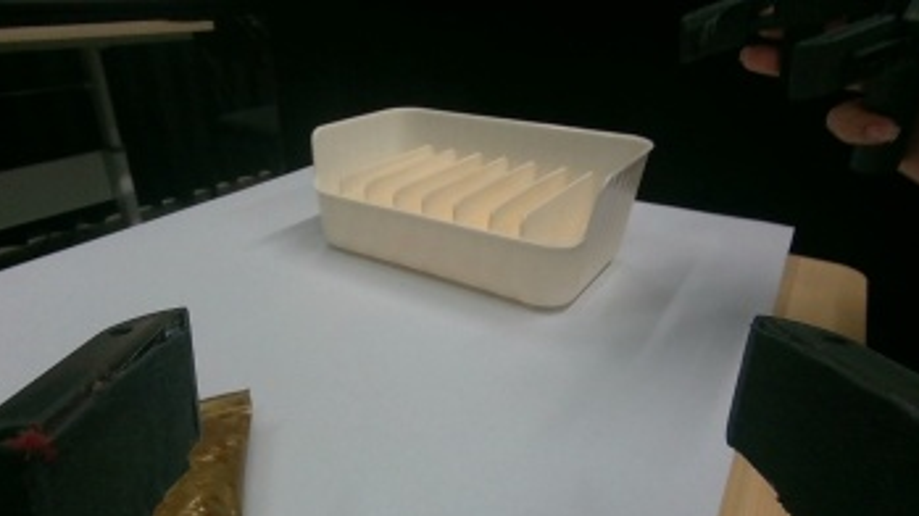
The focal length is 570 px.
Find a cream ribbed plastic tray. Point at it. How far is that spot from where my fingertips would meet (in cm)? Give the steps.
Where the fingertips would meet: pixel (462, 348), depth ≈ 11.2 cm
Cream ribbed plastic tray: pixel (485, 201), depth ≈ 40.7 cm
Ahead = object depth − fingertip depth = 40.7 − 11.2 = 29.5 cm
Right of the fingertips ≈ 4.5 cm
Down from the fingertips ≈ -8.8 cm
Distance = √(ahead² + right² + down²) = √(29.5² + 4.5² + (-8.8)²) = 31.1 cm
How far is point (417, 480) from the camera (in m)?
0.249
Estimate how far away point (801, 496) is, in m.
0.078
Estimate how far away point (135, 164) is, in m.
2.184
